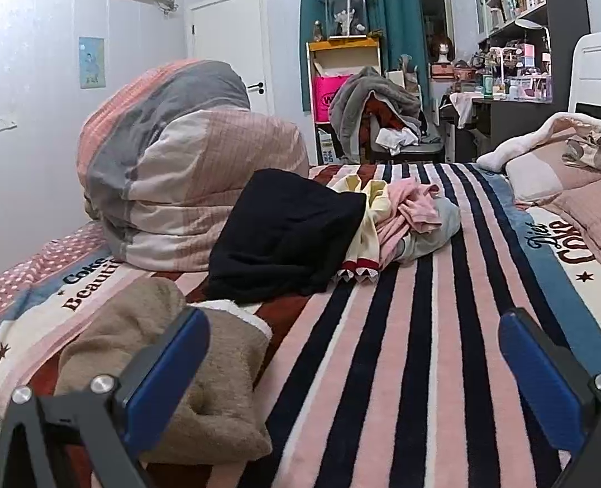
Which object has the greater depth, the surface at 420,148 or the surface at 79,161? The surface at 420,148.
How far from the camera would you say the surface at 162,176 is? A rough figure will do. 70 cm.
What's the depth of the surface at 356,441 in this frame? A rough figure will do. 31 cm.
